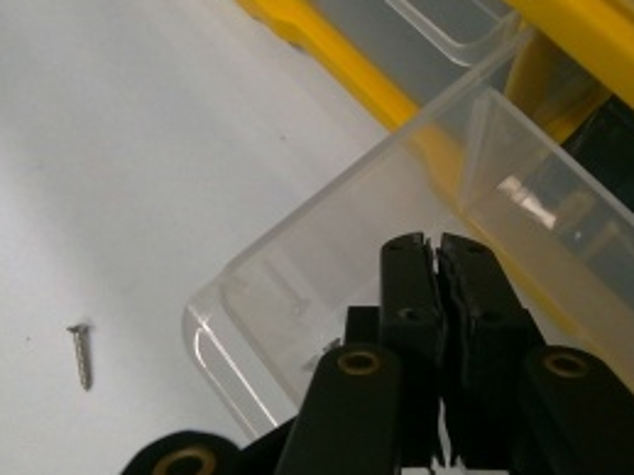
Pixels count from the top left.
(1) Estimate depth: the surface at (45, 150). Use mm.
Solution: 243 millimeters.
(2) which is deeper the surface at (201, 415) or the surface at (383, 424)
Solution: The surface at (201, 415).
(3) Can you measure the surface at (432, 18) to the surface at (383, 424), in mm?
Solution: 97 millimeters.
(4) Depth ordering question: the surface at (554, 282) in front of the surface at (392, 297) relative to the camera? Reply YES or NO.
Solution: NO.
(5) Need the farther of the surface at (133, 3) and the surface at (432, 18) from the camera.
Solution: The surface at (133, 3).
(6) What's the length of the vector from the surface at (133, 3) to the surface at (554, 282), in mm?
Solution: 226 millimeters.
